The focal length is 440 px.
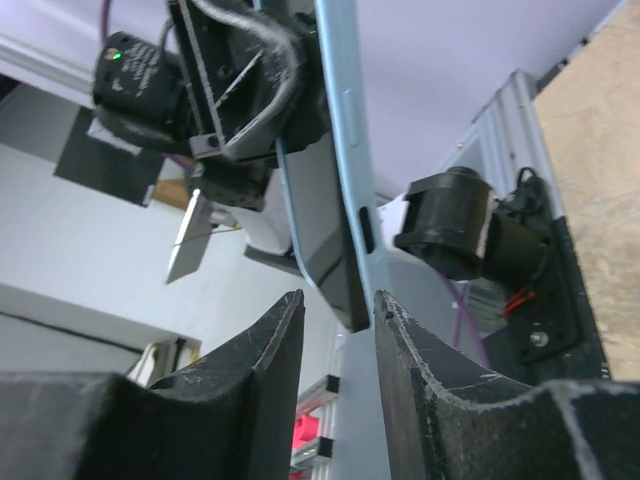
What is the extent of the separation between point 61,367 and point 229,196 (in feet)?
8.54

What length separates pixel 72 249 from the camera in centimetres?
256.3

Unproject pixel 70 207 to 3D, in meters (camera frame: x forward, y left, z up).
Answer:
(2.704, 1.518, 0.197)

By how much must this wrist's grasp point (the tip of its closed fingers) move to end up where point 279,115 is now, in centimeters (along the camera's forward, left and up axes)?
(2.6, 2.1, 7.7)

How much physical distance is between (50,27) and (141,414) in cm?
89.2

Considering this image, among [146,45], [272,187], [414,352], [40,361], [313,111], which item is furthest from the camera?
[40,361]

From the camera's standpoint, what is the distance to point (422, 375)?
2.94 inches

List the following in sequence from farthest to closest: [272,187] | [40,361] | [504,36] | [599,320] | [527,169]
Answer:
[40,361]
[504,36]
[527,169]
[272,187]
[599,320]

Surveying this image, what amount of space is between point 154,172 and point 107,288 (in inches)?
65.23

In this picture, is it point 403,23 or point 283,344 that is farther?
point 403,23

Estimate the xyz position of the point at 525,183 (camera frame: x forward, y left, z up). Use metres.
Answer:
(0.464, -0.225, 0.062)

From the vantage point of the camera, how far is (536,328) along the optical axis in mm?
383

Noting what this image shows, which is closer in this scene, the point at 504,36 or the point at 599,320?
the point at 599,320

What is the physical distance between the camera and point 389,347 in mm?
99

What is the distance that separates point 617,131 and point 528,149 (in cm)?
11.8

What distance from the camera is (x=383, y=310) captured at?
11.7cm

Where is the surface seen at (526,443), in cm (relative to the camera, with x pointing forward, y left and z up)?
(3.1, -1.5, -1.5)

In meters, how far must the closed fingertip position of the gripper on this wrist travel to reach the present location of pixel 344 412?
0.63

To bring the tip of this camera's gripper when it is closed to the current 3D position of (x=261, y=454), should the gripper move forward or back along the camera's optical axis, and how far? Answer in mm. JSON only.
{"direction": "back", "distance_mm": 75}

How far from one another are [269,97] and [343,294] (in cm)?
8.5

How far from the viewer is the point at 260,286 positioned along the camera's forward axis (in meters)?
2.96

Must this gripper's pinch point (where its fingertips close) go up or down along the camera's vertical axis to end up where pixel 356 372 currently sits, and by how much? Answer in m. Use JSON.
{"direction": "down", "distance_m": 0.195}

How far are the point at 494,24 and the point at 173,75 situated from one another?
0.44 m

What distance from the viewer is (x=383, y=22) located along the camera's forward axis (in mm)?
563

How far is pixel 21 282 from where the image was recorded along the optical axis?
2.37 metres

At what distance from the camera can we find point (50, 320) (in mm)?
2535
